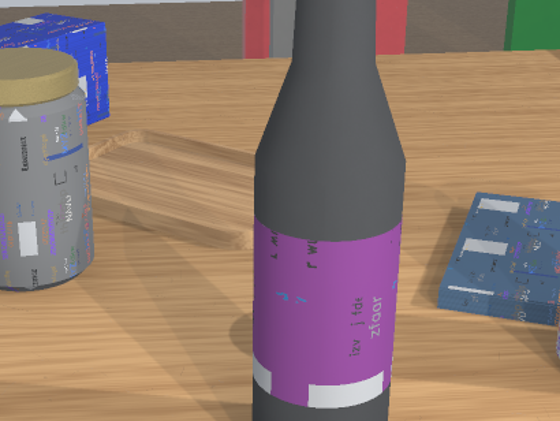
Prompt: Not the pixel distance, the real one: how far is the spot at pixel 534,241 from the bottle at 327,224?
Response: distance from the spot at pixel 534,241 to the bottle at 327,224 is roughly 29.1 centimeters

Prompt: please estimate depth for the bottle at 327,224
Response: From where the picture was taken, the bottle at 327,224 is about 42.2 centimeters away.

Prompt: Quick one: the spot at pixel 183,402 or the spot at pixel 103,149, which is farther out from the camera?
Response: Checking the spot at pixel 103,149 against the spot at pixel 183,402, the farther from the camera turns out to be the spot at pixel 103,149.

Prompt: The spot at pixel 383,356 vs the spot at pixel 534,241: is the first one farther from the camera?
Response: no

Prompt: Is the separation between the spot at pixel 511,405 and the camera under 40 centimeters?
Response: no

